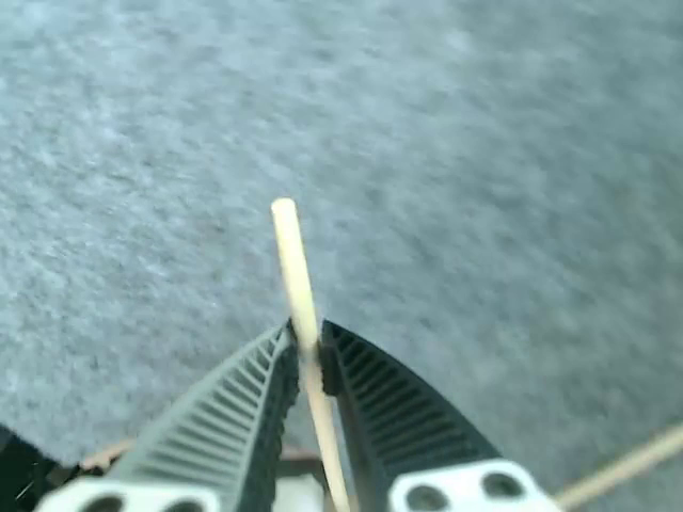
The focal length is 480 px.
From the viewpoint of this photo, the spot at pixel column 404, row 159 is 5.0 in away.
From the lens, the spot at pixel column 243, row 208 is about 5.3 in away.
The spot at pixel column 620, row 387 lies at roughly 6.9 in from the camera.
The direct distance between the spot at pixel column 404, row 159 and the spot at pixel column 243, row 208 works out to 1.8 in.
Measured from the camera, the spot at pixel column 51, row 339 is 6.2 in away.
In camera coordinates, the spot at pixel column 606, row 237 has a depth of 5.5 in.
From where the picture was taken, the spot at pixel column 213, row 125 is about 4.8 in away.
